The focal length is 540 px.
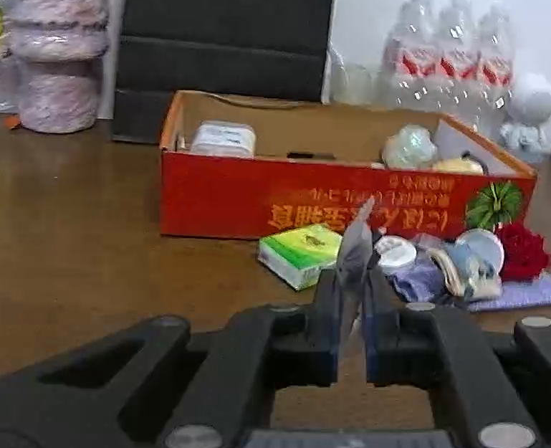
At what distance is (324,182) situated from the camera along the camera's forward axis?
1.347ft

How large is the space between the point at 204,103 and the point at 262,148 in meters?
0.086

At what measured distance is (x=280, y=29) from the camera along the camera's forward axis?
0.590 m

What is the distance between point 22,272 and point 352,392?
234 mm

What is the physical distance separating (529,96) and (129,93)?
1.801 feet

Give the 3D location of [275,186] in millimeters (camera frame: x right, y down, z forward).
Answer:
(0, -29, 408)

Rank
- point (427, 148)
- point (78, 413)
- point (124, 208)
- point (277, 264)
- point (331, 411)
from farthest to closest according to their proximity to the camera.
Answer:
point (427, 148) → point (124, 208) → point (277, 264) → point (331, 411) → point (78, 413)

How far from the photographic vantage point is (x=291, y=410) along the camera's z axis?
0.265m

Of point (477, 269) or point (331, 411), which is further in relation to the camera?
point (477, 269)

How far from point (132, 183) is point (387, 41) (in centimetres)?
41.7

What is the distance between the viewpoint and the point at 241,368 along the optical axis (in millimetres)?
81

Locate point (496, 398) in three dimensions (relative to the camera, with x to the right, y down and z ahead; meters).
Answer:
(0.030, 0.025, 0.067)

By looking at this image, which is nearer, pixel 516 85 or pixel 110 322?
pixel 110 322

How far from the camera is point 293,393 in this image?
0.905ft

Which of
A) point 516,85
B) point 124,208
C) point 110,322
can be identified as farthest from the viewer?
point 516,85

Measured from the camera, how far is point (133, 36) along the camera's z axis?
57.9cm

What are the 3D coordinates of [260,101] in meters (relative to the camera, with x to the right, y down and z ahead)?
(-0.018, -0.139, 0.600)

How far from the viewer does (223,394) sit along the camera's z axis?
0.073 meters

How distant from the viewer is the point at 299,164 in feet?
1.317

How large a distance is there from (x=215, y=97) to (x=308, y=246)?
0.276 metres

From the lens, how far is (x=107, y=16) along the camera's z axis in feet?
1.979

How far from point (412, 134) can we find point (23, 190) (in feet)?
1.395

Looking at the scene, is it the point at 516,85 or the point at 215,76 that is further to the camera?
the point at 516,85
